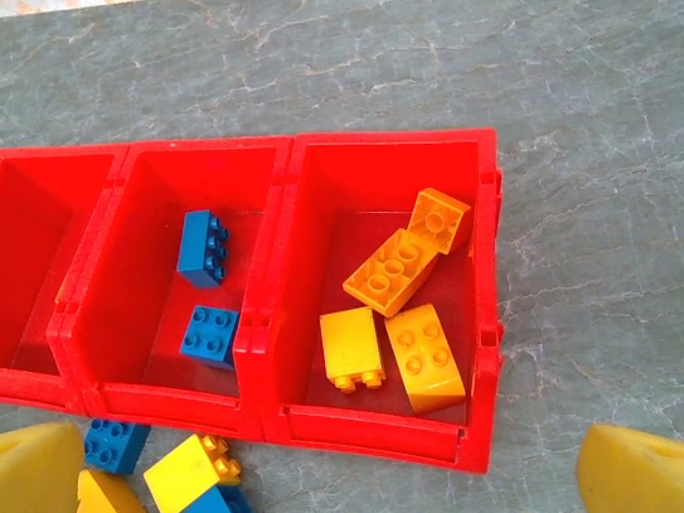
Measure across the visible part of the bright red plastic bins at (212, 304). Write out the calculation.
Physical span: about 18.3 cm
Edge pixels: (212, 140), (212, 432)
Span in pixels = 432 - 140 = 292 px
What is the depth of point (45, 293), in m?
0.400
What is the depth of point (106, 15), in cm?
56.1
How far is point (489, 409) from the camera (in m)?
0.231
